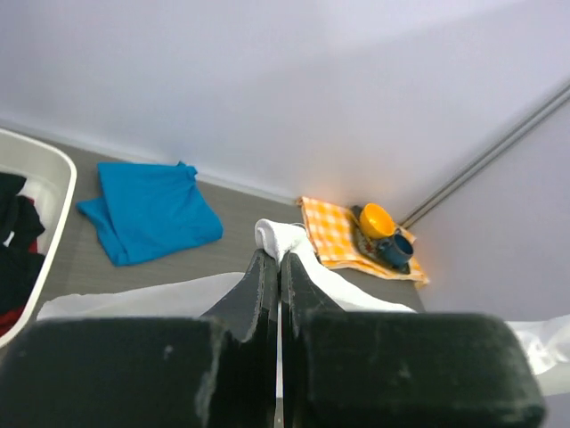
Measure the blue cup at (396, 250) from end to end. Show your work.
Real size: about 8.9 cm
Edge pixels: (385, 237), (406, 262)
Size in pixels = sqrt((406 - 385)^2 + (262 - 237)^2) = 33 px
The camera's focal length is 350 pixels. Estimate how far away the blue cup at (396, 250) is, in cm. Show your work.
Depth = focal length * real size / size in pixels = 350 * 8.9 / 33 = 94.4 cm
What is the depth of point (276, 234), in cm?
14.1
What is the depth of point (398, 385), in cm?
3.0
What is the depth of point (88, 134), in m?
0.722
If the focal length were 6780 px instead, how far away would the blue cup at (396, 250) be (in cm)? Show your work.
Depth = focal length * real size / size in pixels = 6780 * 8.9 / 33 = 1828.5 cm
